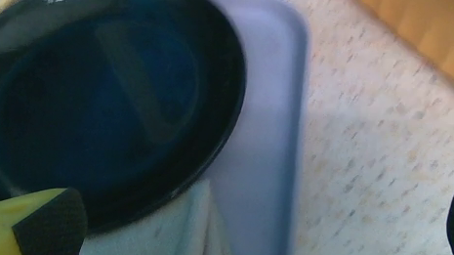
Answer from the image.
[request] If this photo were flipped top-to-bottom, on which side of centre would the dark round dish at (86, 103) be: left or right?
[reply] left
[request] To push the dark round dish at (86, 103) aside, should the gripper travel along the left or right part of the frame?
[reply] left
